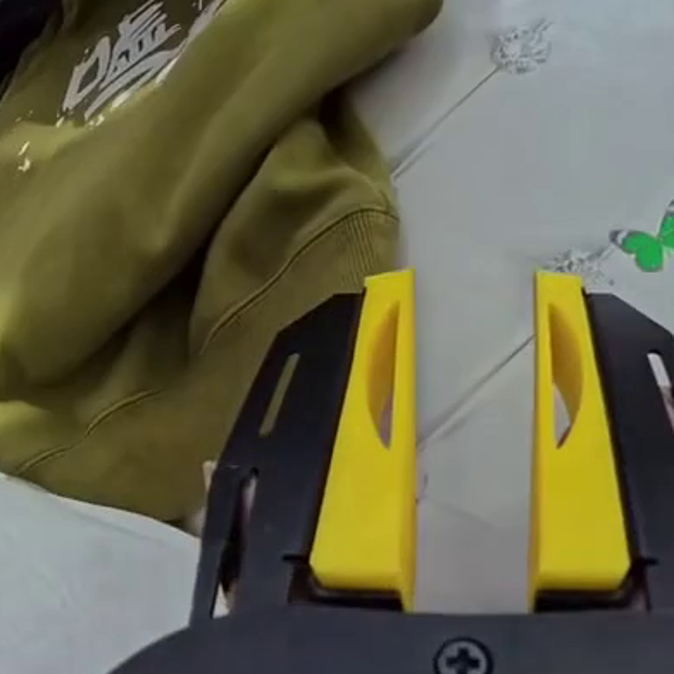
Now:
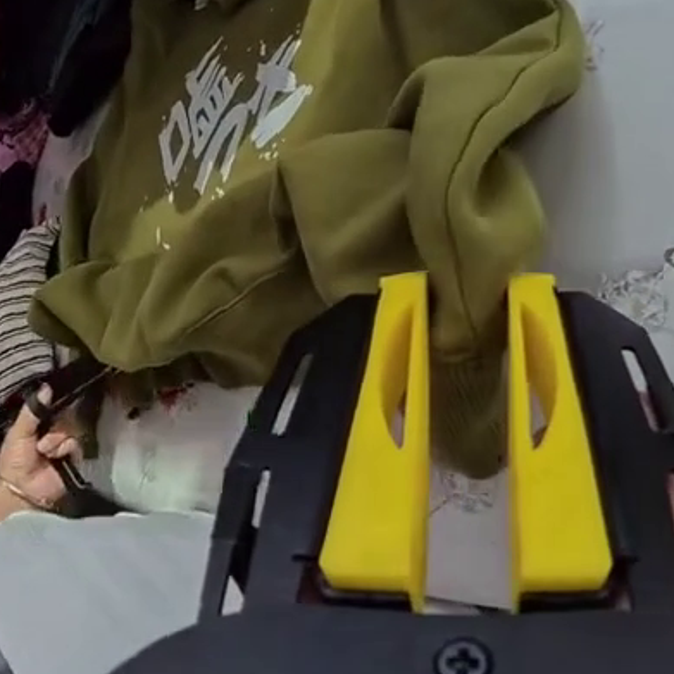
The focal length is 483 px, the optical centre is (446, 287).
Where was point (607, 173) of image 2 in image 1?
[552, 156]
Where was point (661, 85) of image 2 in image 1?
[608, 79]
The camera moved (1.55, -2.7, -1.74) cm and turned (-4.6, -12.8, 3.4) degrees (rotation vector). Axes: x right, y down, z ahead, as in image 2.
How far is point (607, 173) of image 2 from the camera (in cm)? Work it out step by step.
Match in image 1: (552, 156)
Lens distortion: too large to triangulate
Depth ≈ 20.1 cm
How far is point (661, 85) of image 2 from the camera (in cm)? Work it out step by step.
Match in image 1: (608, 79)
Lens distortion: too large to triangulate
Depth ≈ 19.2 cm
